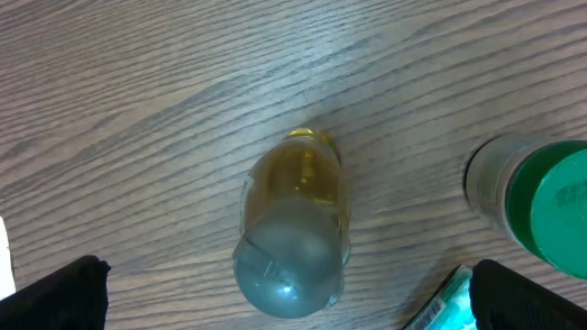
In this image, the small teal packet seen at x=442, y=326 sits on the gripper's right.
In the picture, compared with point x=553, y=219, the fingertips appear lower.
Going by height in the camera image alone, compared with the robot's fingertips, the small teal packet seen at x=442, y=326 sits lower.
